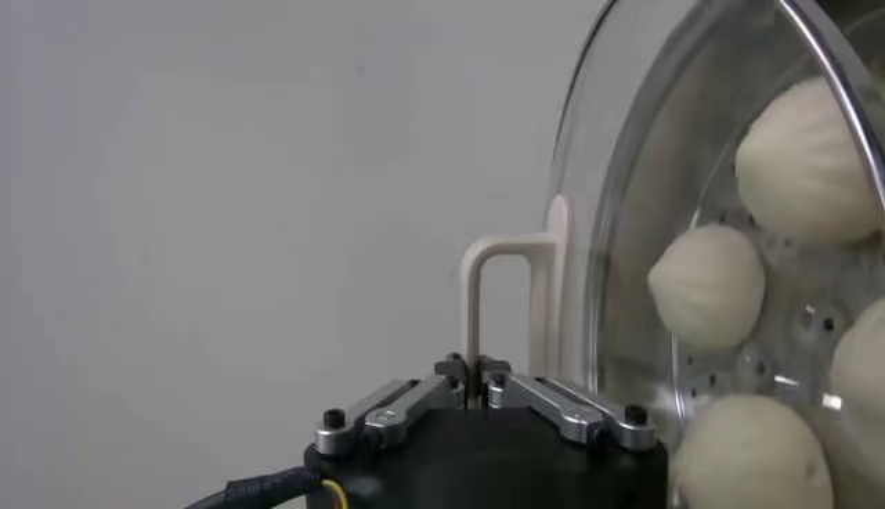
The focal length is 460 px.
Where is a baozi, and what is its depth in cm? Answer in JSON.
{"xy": [708, 282], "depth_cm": 26.3}
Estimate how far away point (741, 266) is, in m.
0.261
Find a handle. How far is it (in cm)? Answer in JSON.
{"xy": [501, 282], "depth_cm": 55.0}
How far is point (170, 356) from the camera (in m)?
0.562
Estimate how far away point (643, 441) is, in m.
0.147
